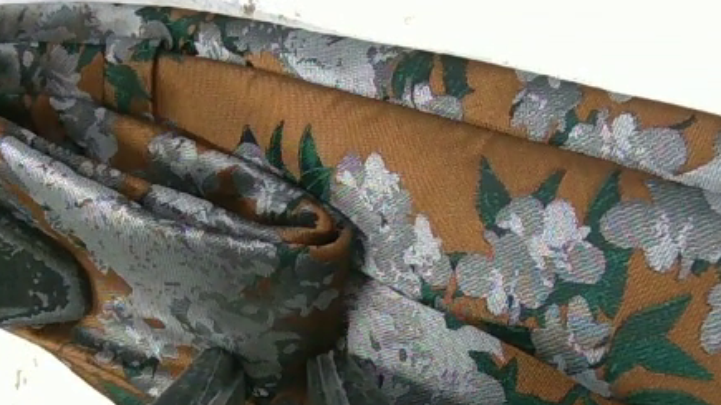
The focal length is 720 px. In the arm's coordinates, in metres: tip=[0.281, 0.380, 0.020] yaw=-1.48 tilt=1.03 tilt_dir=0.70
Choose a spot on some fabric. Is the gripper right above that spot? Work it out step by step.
Fabric: at (645, 289)
Where the gripper would land: (276, 364)
Offset right in the picture ≈ 0.071 m
Offset up in the picture ≈ 0.020 m
Picture right, in the arm's axes = (cos(yaw), sin(yaw)) = (cos(-1.48), sin(-1.48)) = (0.091, -0.996)
Picture up, in the arm's axes = (-sin(yaw), cos(yaw)) = (0.996, 0.091)
Move = offset right · picture right + offset up · picture up = 0.071 · (0.091, -0.996) + 0.020 · (0.996, 0.091) = (0.026, -0.069) m
Target = tip + move = (0.281, 0.380) + (0.026, -0.069) = (0.307, 0.311) m
Length of the move = √(0.026² + (-0.069)²) = 0.074 m
Lined up (within 0.02 m)? 0.074 ≥ 0.02, so no
